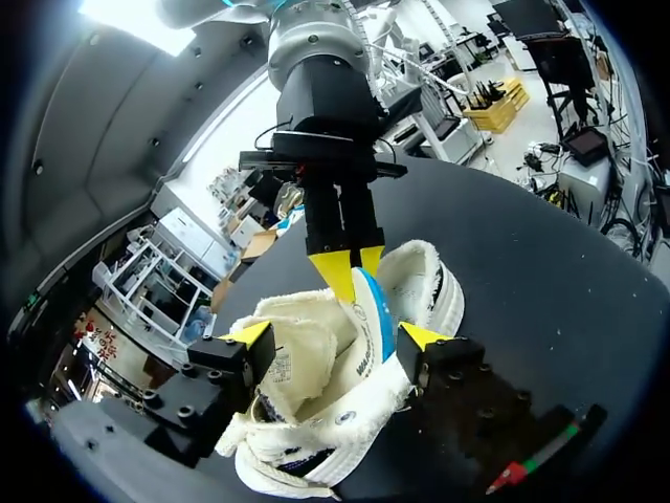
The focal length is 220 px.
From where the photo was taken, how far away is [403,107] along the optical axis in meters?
1.034

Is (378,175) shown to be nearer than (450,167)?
Yes

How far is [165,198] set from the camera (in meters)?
3.666

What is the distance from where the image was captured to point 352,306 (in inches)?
5.88

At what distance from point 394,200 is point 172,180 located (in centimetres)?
536.8

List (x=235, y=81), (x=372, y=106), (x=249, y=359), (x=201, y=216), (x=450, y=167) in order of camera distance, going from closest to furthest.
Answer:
1. (x=249, y=359)
2. (x=372, y=106)
3. (x=450, y=167)
4. (x=235, y=81)
5. (x=201, y=216)

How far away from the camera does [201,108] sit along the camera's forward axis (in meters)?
3.187

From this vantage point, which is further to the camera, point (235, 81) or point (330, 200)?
point (235, 81)

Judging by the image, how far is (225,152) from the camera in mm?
4075

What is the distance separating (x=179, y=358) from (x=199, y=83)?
4792 mm

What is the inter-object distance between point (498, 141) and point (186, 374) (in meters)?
2.094

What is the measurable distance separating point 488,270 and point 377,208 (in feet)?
0.720

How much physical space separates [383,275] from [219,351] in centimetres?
13.1

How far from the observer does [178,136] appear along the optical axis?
331.6cm

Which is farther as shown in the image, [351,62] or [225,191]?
[225,191]

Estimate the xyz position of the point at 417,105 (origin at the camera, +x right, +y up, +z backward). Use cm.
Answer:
(46.8, 82.2, -104.7)

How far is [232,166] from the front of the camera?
13.948 feet

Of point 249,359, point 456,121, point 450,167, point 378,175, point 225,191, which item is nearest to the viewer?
point 249,359

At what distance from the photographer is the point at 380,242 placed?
0.526 feet

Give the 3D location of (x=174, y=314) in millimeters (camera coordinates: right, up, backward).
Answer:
(-2259, -961, -2353)

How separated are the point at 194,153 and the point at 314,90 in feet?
17.297

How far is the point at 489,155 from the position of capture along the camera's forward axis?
4.360ft

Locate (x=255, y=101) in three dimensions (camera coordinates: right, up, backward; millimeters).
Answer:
(-1680, 2993, -3652)
